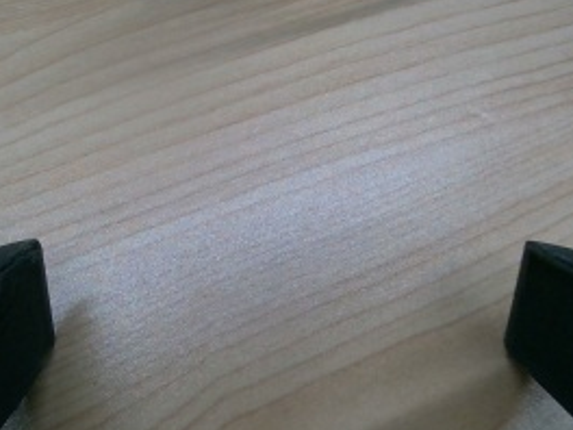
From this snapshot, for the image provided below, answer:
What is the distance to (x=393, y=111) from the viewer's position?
0.423 feet

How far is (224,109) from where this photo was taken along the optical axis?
124mm

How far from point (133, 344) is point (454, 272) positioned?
0.071m

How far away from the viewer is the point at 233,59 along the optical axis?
0.132 meters

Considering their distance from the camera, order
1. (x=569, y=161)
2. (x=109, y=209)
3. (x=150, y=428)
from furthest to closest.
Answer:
(x=569, y=161) > (x=109, y=209) > (x=150, y=428)

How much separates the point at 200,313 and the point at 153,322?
0.033 feet

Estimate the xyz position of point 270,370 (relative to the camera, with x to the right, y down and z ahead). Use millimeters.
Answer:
(-3, 31, 93)

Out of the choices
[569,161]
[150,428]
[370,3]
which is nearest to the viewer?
[150,428]

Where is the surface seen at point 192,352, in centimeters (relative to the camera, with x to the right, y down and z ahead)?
(-1.9, 2.8, 9.3)

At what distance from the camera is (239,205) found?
11.1 cm

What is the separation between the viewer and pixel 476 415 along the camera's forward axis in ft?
0.308

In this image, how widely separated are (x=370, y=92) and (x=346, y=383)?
7.7cm

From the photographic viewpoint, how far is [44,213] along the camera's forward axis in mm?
104

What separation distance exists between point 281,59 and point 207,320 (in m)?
0.077

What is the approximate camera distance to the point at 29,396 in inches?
3.37

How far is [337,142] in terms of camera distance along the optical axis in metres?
0.122

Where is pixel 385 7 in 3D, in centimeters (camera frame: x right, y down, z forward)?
(2.9, -6.3, 14.8)

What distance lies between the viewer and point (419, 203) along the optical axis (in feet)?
0.380

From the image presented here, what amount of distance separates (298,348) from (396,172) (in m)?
0.050

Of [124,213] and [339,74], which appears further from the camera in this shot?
[339,74]

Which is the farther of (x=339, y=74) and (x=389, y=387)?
(x=339, y=74)

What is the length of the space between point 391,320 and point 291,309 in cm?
2.1

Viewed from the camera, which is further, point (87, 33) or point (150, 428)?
point (87, 33)
